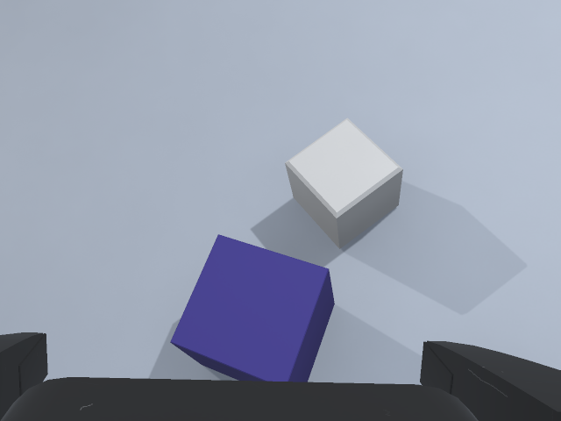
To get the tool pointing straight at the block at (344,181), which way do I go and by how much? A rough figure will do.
right 5 cm, up 4 cm
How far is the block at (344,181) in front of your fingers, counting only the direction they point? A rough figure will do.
8 cm
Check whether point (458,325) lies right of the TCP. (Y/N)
Y
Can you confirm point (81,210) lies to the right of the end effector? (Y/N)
N
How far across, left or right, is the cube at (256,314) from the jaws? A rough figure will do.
right 1 cm
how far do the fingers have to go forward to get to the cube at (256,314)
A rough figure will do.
5 cm
